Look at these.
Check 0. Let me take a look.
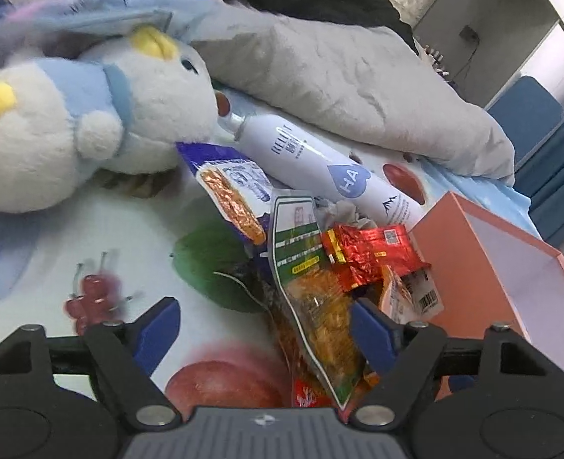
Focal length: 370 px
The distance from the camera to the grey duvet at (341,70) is 0.556 m.
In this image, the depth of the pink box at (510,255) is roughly 0.436 m.
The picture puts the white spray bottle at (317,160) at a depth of 0.366 m.
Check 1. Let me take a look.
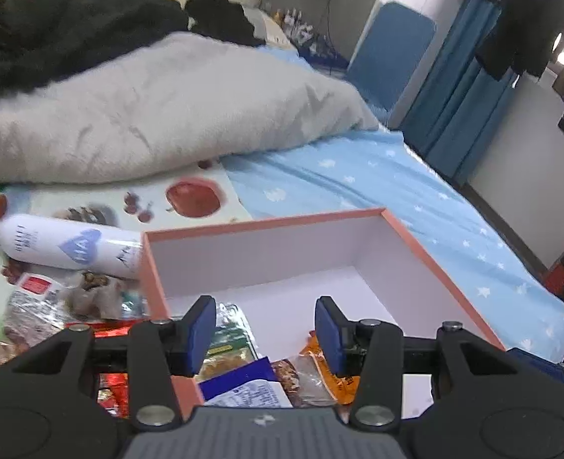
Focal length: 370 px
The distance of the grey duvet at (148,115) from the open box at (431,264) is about 0.492 m.
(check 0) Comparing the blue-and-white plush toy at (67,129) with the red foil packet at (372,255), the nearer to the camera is the blue-and-white plush toy.
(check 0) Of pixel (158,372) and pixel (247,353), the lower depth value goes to pixel (158,372).
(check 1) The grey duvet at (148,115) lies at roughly 0.571 m from the camera.
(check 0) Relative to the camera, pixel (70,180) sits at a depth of 0.198 m.
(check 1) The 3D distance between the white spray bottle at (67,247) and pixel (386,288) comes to 0.431 m.
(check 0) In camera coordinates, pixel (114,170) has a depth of 0.261 m.
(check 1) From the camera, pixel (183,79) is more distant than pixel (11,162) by 0.253 m.
